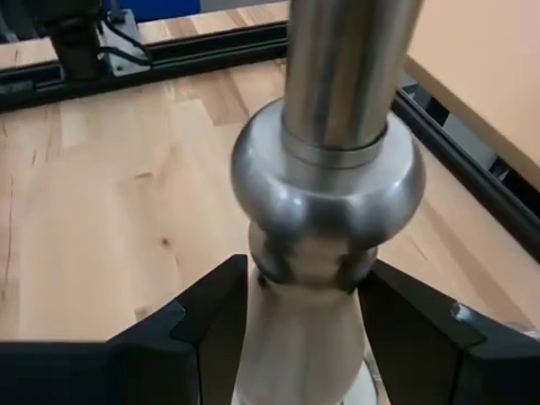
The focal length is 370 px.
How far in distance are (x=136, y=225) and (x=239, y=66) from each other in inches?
11.70

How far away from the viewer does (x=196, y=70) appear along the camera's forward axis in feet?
1.697

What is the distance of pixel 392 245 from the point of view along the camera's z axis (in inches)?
13.73

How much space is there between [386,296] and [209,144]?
1.216 feet

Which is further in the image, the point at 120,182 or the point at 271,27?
the point at 271,27

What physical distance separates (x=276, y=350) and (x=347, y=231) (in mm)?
49

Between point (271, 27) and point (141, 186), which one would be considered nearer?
point (141, 186)

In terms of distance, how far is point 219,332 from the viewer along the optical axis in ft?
0.228

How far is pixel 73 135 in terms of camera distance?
0.434 m

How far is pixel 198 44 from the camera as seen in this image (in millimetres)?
541

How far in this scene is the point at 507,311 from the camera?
1.020 ft

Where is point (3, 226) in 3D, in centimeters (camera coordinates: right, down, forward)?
(-25.9, 2.4, 35.1)

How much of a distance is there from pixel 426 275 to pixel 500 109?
0.270m

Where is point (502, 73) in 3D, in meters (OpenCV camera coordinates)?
(0.330, -0.183, 0.515)

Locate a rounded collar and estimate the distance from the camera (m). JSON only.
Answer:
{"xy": [326, 179], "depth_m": 0.063}

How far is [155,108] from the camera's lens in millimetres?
470

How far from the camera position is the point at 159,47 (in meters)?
0.524

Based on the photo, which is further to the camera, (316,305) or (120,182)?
(120,182)
